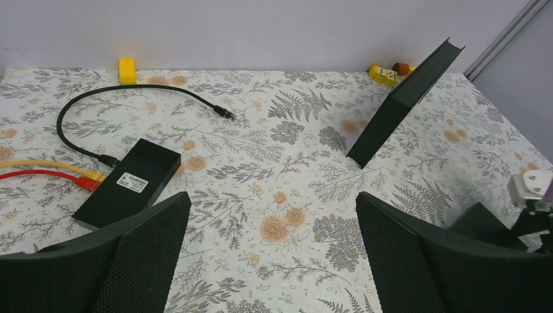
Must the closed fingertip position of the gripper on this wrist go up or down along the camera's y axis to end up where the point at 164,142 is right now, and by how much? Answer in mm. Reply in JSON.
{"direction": "up", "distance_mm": 46}

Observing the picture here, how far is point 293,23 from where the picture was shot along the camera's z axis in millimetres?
558

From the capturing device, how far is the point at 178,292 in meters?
0.333

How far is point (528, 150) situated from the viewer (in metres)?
0.684

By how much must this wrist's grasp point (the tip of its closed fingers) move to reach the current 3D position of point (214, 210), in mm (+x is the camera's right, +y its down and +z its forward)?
(-90, 55, 257)

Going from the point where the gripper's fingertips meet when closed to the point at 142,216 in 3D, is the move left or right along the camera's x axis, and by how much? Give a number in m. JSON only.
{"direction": "left", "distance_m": 0.049}

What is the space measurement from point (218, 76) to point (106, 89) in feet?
0.681

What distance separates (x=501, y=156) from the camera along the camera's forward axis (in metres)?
0.644

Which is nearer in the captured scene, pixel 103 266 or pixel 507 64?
pixel 103 266

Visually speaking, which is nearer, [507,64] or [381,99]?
[381,99]

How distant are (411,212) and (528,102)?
58.0 centimetres

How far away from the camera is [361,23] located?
605 millimetres

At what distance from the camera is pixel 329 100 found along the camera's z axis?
0.620m

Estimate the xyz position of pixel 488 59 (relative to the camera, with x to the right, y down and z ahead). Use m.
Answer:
(0.620, -0.297, 0.818)

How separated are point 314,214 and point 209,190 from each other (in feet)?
0.547

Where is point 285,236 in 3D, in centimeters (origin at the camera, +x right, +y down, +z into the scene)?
(1.2, 11.2, 40.7)

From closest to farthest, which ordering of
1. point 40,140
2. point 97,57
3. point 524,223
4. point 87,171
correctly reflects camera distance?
point 87,171 < point 40,140 < point 524,223 < point 97,57

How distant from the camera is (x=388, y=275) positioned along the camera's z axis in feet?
0.351

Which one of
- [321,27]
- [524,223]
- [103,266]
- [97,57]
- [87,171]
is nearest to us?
[103,266]

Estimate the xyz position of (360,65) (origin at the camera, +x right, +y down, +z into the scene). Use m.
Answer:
(0.208, -0.238, 0.707)

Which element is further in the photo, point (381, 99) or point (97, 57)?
point (381, 99)

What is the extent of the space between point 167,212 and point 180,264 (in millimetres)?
270

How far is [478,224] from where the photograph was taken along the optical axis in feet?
1.519

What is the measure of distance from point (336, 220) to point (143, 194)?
0.935 feet

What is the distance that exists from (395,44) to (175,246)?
727 millimetres

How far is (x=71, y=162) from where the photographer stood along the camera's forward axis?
39.8 centimetres

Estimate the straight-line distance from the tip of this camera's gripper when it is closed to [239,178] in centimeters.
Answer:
30.4
